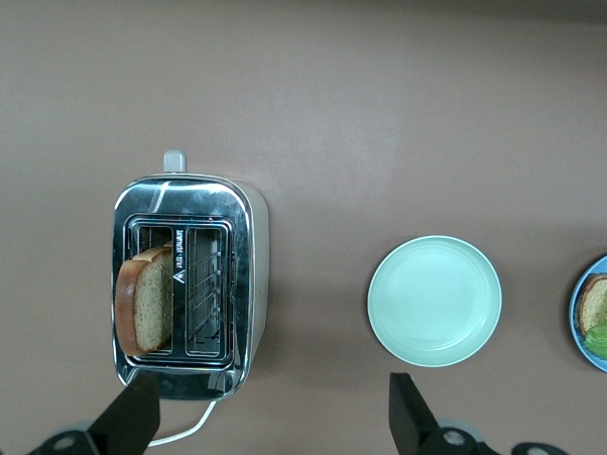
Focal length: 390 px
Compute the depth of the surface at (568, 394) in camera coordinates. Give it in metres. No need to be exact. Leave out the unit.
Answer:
0.60
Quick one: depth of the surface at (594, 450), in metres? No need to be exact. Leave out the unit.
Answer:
0.60
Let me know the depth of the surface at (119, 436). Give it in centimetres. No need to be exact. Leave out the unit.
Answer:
12
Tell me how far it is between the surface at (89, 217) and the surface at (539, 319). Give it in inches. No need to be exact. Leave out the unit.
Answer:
28
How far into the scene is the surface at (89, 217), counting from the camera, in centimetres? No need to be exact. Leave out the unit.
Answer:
59
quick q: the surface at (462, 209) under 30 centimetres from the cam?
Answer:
no
